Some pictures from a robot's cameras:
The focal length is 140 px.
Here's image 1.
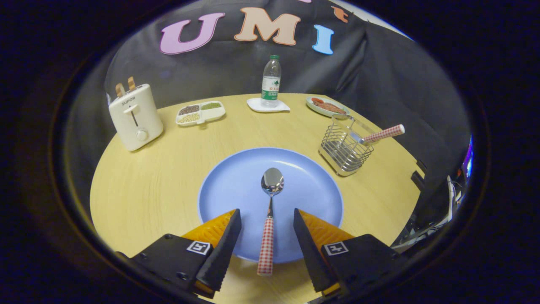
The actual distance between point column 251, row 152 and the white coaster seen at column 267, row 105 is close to 11.9 inches.
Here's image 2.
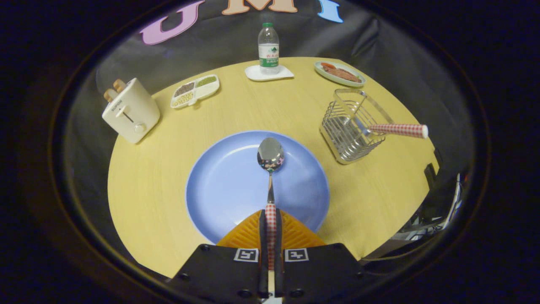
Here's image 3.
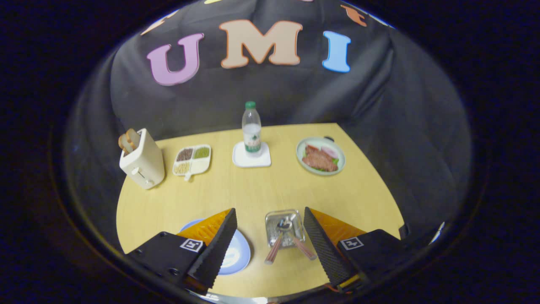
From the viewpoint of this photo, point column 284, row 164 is 19.4 inches away.
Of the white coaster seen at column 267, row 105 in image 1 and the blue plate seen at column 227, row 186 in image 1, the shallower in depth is the blue plate.
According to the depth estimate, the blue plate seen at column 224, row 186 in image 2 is 7.8 inches from the camera.
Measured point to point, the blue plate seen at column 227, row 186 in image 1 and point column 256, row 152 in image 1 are 3.3 inches apart.
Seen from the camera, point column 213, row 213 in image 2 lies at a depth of 6.9 inches.
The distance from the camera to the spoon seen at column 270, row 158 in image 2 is 7.7 inches.
